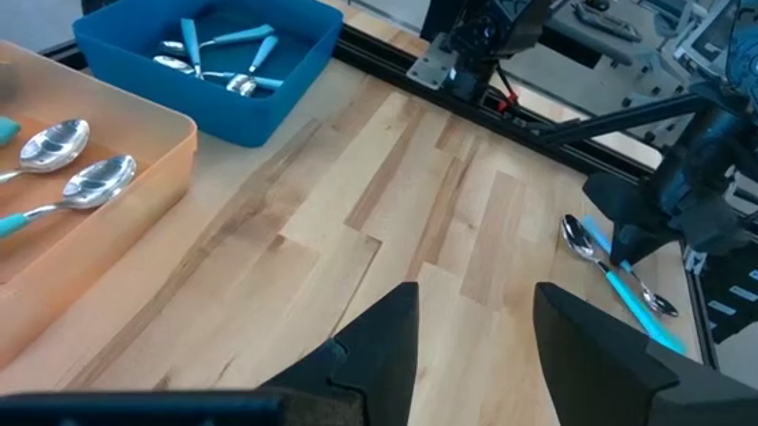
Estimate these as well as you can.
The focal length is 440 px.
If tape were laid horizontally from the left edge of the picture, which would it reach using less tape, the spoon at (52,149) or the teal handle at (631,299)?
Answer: The spoon.
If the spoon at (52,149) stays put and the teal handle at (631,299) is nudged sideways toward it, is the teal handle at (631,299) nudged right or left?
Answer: Left.
